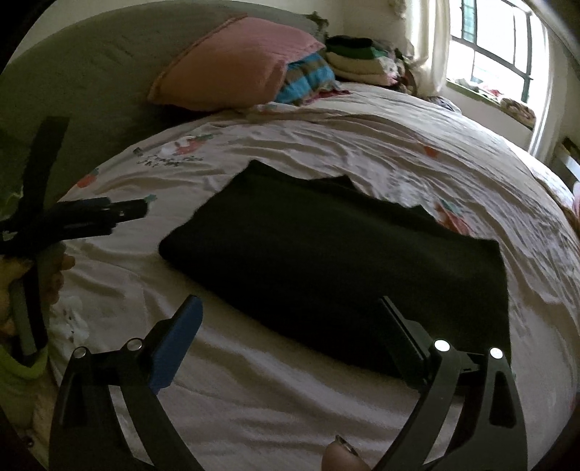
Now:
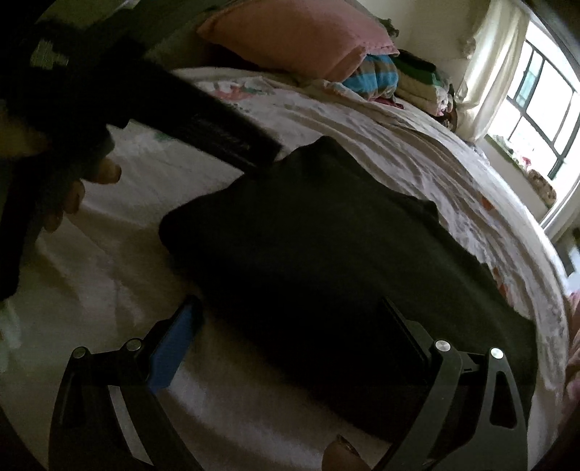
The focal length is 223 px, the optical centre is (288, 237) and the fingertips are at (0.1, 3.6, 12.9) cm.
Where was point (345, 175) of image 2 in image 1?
[270, 183]
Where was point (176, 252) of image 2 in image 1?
[176, 265]
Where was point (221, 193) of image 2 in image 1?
[189, 223]
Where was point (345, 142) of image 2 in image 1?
[273, 155]
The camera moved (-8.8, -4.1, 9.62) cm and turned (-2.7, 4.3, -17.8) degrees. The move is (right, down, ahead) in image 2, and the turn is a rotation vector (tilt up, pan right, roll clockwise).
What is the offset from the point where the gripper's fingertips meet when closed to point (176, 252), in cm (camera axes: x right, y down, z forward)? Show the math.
Match in image 1: (176, 265)
Lens distortion: too large to triangulate
Depth ≈ 11.9 cm
Right of the camera ≈ -6.6 cm
Down from the camera ≈ 0.9 cm
Offset = (right, down, depth) - fingertips = (-6.6, 0.9, 11.9) - (0.1, 3.6, 12.9) = (-6.7, -2.7, -1.0) cm
Is that point where the fingertips would close? no
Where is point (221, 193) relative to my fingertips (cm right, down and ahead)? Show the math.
Match in image 1: (189, 223)
Lens distortion: too large to triangulate
Depth ≈ 14.4 cm
Right of the camera ≈ -4.5 cm
Down from the camera ≈ -3.0 cm
Offset = (right, down, depth) - fingertips = (-4.5, -3.0, 14.4) - (0.1, 3.6, 12.9) = (-4.6, -6.6, 1.5) cm
Is that point where the fingertips would close? no
